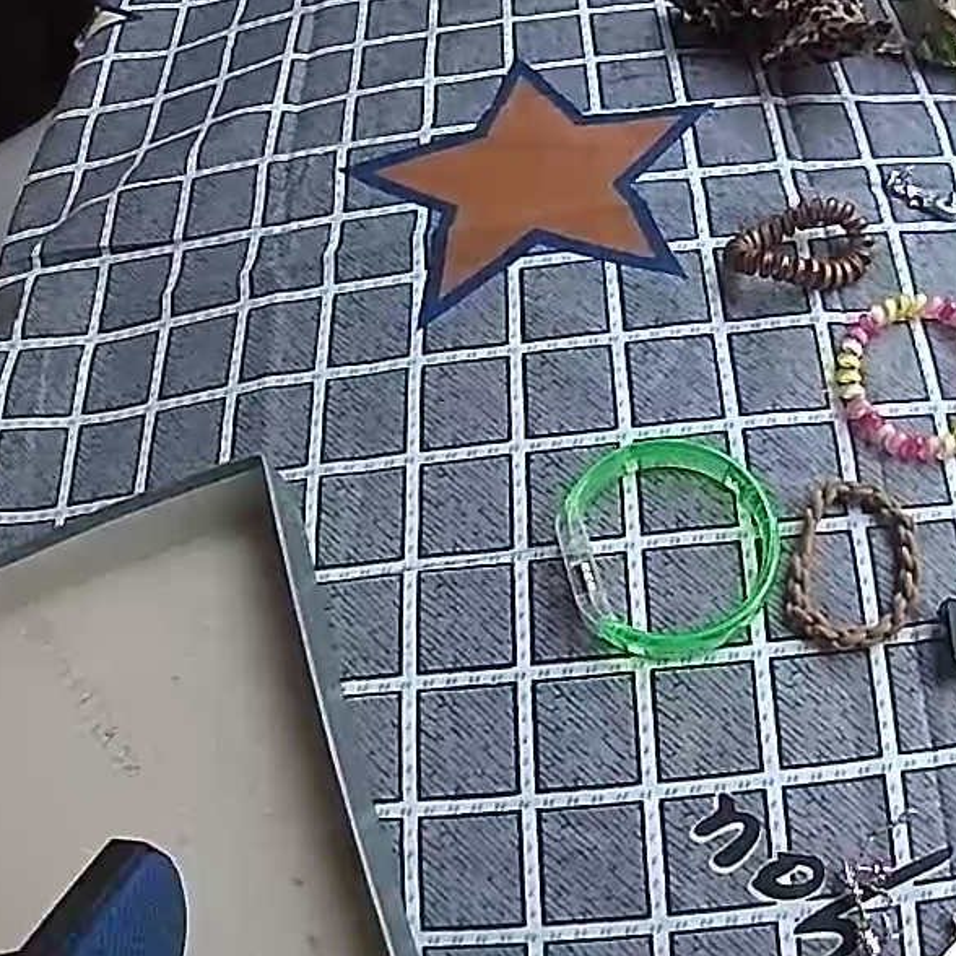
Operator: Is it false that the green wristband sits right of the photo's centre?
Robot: no
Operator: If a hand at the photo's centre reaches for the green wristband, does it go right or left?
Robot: right
